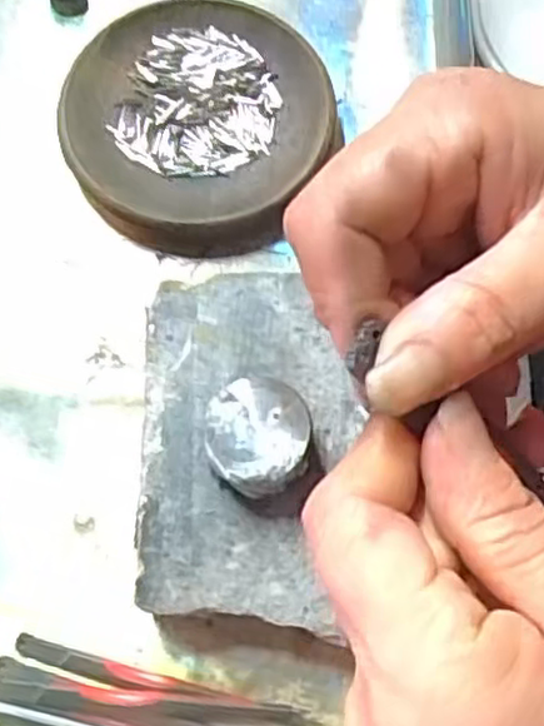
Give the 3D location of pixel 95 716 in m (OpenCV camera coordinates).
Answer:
(-0.059, 0.118, 0.284)

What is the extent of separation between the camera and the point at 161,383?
0.287 meters

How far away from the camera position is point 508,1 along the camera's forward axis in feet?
3.228

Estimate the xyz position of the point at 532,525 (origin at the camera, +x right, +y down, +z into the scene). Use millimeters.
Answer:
(54, 33, 168)

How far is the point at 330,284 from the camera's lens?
0.174 metres

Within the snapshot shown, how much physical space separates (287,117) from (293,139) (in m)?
0.012

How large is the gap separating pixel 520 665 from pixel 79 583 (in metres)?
0.199

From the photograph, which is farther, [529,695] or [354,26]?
[354,26]

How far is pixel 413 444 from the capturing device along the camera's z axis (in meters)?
0.180

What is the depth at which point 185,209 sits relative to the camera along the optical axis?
13.22 inches

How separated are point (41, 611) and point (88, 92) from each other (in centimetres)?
20.9

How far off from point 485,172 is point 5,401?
220 mm

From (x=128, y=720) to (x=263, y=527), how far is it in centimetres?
8.1

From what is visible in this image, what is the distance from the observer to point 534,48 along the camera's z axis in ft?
3.346

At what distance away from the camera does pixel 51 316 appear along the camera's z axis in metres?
0.335

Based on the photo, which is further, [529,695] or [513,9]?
[513,9]

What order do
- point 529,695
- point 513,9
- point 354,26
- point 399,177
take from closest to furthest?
1. point 529,695
2. point 399,177
3. point 354,26
4. point 513,9

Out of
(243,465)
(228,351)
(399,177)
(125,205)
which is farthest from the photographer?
(125,205)

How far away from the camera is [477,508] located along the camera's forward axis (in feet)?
0.564

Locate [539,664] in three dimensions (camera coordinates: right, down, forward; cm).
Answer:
(4.9, 5.5, 14.9)

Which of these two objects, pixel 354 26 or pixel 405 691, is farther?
pixel 354 26

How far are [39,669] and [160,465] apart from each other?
0.280 feet

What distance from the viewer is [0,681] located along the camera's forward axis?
29.0cm
